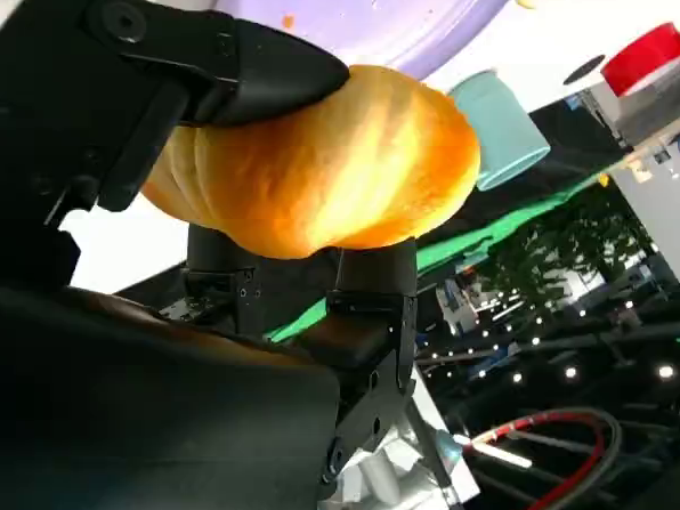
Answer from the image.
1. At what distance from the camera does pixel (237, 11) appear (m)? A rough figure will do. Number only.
0.20
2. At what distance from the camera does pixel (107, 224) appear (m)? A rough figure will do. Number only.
0.33
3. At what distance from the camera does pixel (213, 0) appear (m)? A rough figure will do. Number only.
0.20
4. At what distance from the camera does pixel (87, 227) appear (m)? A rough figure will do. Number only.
0.32
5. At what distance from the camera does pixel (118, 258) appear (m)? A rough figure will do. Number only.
0.39
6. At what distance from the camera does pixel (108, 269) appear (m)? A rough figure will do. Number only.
0.40
